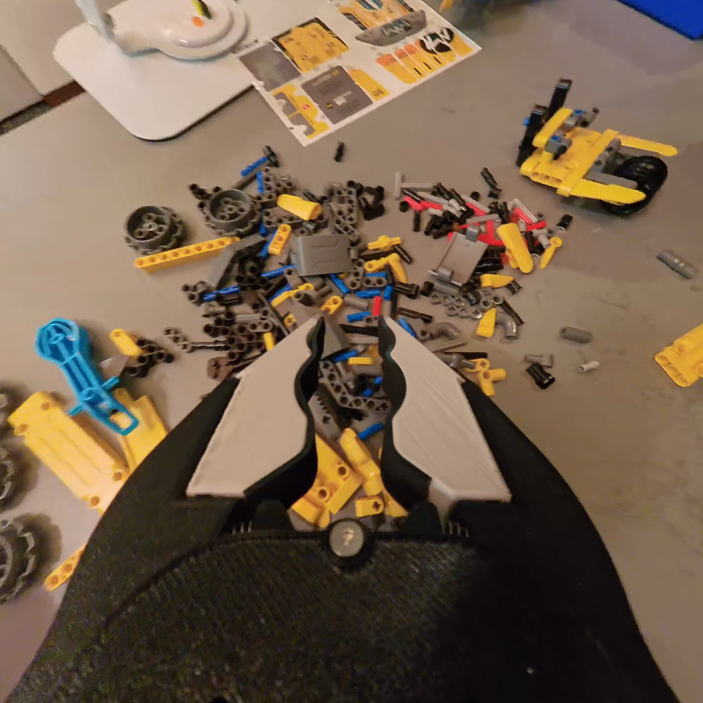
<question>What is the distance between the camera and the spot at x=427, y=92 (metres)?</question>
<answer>That's 0.255 m.</answer>
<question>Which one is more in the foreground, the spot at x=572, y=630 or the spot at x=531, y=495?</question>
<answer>The spot at x=572, y=630.</answer>
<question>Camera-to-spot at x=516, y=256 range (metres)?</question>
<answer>That's 0.203 m.</answer>
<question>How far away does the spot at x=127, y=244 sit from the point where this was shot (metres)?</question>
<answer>Roughly 0.205 m.</answer>
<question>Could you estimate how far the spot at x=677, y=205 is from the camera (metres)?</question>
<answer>The camera is 0.222 m from the spot at x=677, y=205.</answer>
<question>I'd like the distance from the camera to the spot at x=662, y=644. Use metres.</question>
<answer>It's 0.150 m away.</answer>
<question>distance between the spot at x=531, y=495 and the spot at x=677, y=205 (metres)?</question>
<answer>Somewhere around 0.296 m.</answer>
